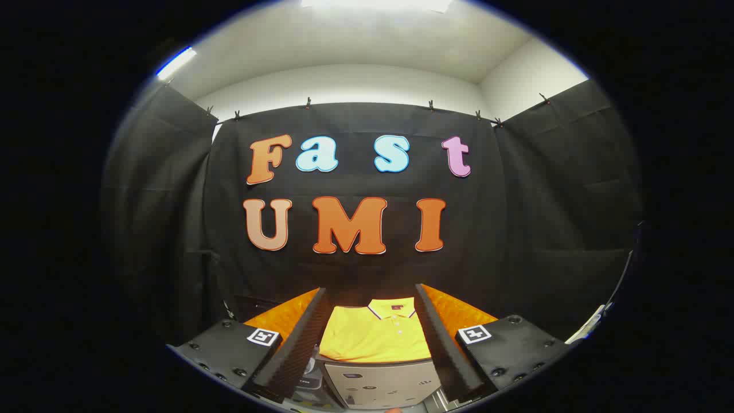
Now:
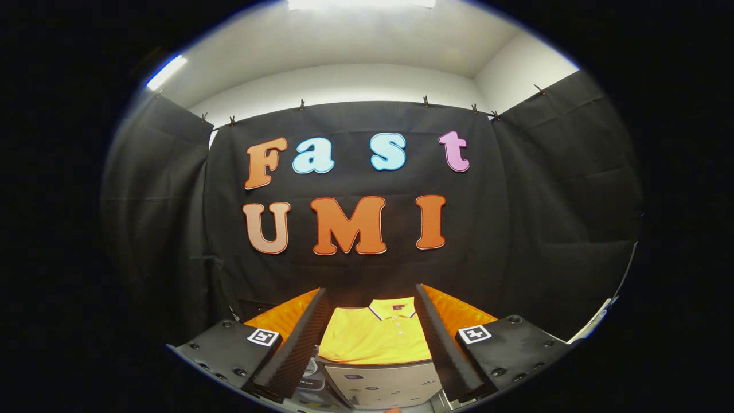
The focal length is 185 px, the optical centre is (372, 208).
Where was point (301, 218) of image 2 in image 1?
[302, 216]
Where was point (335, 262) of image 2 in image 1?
[335, 261]
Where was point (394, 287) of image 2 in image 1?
[393, 287]
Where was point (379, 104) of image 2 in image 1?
[385, 106]
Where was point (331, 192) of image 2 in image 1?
[334, 191]
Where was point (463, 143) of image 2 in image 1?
[465, 149]
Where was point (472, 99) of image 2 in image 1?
[476, 105]
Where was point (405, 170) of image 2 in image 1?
[407, 172]
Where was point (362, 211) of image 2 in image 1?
[363, 212]
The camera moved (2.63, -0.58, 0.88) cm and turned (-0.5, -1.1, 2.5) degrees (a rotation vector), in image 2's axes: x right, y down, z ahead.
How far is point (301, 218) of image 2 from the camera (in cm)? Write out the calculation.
Match in image 1: (302, 216)
Lens distortion: small
Without the rotation = (302, 216) rotated by (0.5, 1.1, -2.5) degrees = (306, 217)
Parallax in x = 306 − 301 = 5 px, too small to triangulate
Depth ≈ 91.9 cm
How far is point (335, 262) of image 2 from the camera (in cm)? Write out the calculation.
Match in image 1: (335, 261)
Lens distortion: too large to triangulate
Depth ≈ 90.4 cm
